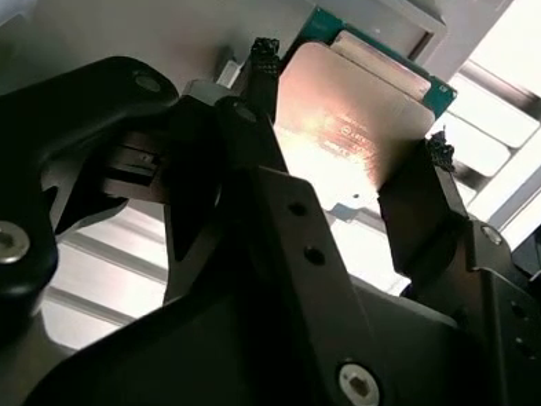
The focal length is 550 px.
Q1. How much further from the lens than the spot at pixel (335, 315) is the spot at pixel (519, 229) in millimetres?
A1. About 174 mm

Q2. In this picture, how far from the camera is the spot at pixel (18, 227) in millimetres?
A2. About 70 mm

Q3. From where this photo was taken, how far away is the spot at pixel (186, 47) in millimetres?
A3. About 195 mm

Q4. Could you estimate how far the spot at pixel (421, 215) is from the camera in millimetres?
A4. About 137 mm

Q5. How long would a straight line from the spot at pixel (70, 134) to the spot at pixel (113, 270) be in millimetres?
A5. About 194 mm

Q6. distance from the spot at pixel (519, 229) to the spot at pixel (421, 215) in millimetres?
A6. About 133 mm

Q7. In this image, which is closer: the spot at pixel (70, 134) or the spot at pixel (113, 270)?
A7. The spot at pixel (70, 134)

Q8. What's the length of the vector from the spot at pixel (18, 227) to the spot at pixel (335, 315) in millimetres?
A8. About 41 mm

